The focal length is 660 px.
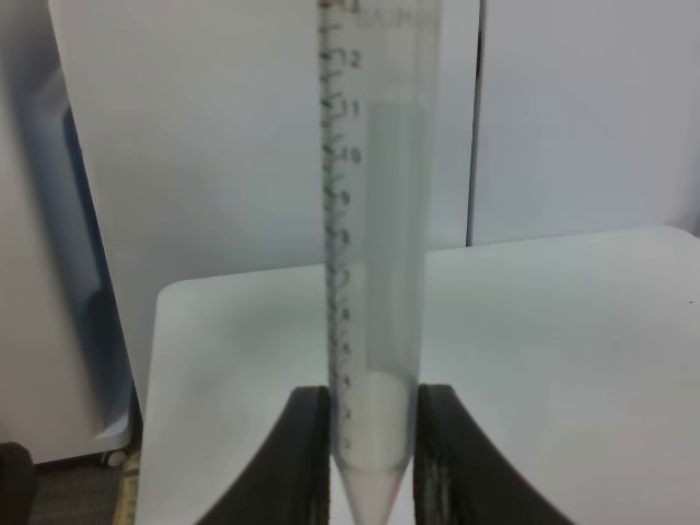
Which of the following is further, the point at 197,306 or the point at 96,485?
the point at 96,485

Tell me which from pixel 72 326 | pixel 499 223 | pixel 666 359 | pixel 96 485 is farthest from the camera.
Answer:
pixel 96 485

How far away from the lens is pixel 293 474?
0.286ft

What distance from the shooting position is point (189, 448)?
456 mm

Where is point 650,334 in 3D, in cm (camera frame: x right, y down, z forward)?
(25.0, 5.9, 56.5)

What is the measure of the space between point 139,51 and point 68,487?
39.73 inches

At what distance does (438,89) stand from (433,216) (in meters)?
0.13

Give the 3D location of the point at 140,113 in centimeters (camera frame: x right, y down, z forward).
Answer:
(-18.4, -13.0, 58.1)

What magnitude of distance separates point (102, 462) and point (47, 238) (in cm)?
60.2

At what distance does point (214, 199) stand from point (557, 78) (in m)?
0.34

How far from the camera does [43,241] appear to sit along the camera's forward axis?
0.91m

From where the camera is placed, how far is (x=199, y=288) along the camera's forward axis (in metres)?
0.64

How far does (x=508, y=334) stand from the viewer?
56.8 cm

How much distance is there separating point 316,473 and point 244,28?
53.1cm

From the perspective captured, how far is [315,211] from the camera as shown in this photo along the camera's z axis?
2.181 ft

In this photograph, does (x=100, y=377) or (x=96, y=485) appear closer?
(x=100, y=377)

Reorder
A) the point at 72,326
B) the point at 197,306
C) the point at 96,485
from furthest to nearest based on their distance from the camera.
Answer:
the point at 96,485
the point at 72,326
the point at 197,306

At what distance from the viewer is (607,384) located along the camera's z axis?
509mm

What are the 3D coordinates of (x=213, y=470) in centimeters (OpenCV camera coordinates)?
(-9.1, 13.6, 43.9)

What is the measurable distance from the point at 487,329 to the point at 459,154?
0.612 feet

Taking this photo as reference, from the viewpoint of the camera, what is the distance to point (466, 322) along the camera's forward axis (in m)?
0.58

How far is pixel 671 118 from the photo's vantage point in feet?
2.23

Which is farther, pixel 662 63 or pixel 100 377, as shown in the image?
pixel 100 377
